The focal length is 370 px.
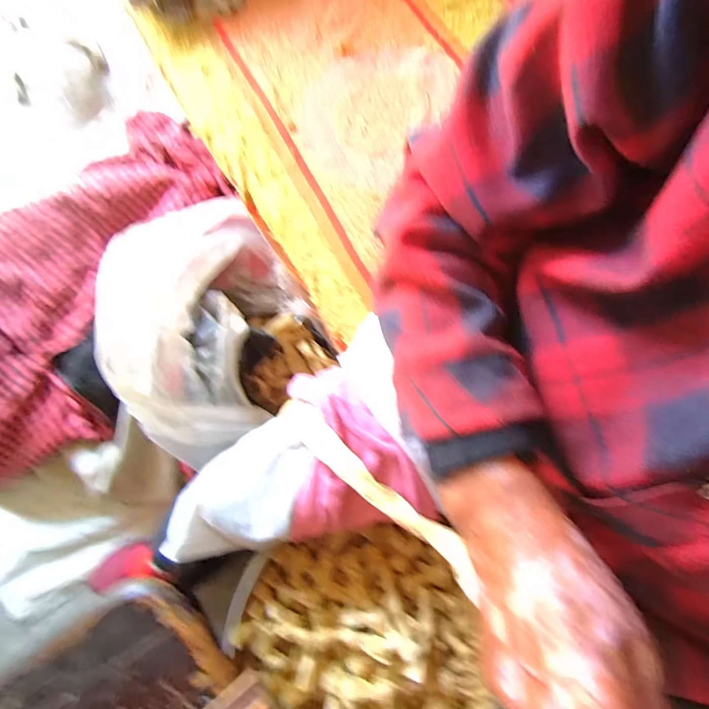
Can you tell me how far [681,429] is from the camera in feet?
0.543

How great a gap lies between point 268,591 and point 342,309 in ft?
1.126

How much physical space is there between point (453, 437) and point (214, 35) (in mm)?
663

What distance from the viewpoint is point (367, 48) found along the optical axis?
0.533m

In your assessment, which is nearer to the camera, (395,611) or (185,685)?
(185,685)

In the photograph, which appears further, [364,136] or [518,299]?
[364,136]

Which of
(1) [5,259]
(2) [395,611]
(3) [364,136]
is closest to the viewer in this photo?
(2) [395,611]

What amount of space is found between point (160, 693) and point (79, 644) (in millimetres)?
85

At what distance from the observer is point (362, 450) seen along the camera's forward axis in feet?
1.194

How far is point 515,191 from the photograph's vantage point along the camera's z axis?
0.197m

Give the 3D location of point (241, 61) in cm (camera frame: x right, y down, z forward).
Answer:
(-15.8, -40.7, 51.9)

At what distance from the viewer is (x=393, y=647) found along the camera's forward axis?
0.384 meters

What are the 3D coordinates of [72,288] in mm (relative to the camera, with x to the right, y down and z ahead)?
(-550, -129, 727)

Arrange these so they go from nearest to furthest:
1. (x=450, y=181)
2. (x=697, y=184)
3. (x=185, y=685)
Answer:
(x=697, y=184) < (x=450, y=181) < (x=185, y=685)

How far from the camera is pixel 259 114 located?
0.501 metres

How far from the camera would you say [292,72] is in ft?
1.673

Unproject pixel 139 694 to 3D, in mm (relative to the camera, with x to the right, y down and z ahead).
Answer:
(-185, 293, 322)

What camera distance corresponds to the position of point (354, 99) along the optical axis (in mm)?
504

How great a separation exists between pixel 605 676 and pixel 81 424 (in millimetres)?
804

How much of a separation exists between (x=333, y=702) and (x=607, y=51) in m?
0.548

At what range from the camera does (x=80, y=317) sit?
25.43 inches

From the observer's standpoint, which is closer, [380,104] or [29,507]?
[380,104]

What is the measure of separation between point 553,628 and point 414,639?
0.974 ft
